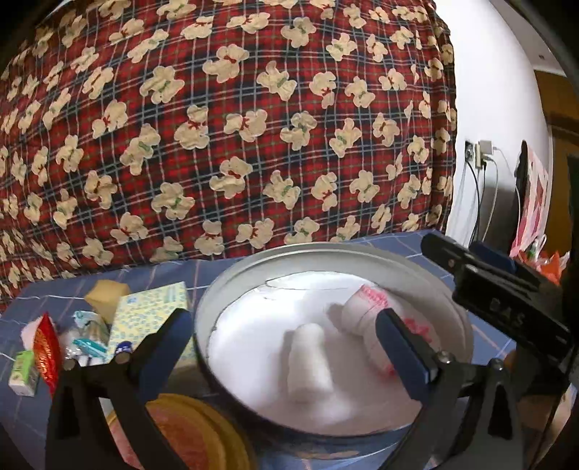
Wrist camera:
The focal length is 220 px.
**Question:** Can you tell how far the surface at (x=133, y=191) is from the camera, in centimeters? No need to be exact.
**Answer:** 31cm.

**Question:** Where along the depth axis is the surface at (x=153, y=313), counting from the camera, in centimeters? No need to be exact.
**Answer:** 19cm.

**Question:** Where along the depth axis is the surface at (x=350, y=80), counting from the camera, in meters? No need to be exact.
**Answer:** 0.35m.

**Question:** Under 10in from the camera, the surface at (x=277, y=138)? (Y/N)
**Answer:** N.

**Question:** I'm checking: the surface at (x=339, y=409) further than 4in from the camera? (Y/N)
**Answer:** Y.

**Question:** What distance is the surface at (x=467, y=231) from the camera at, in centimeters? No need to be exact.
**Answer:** 64cm.

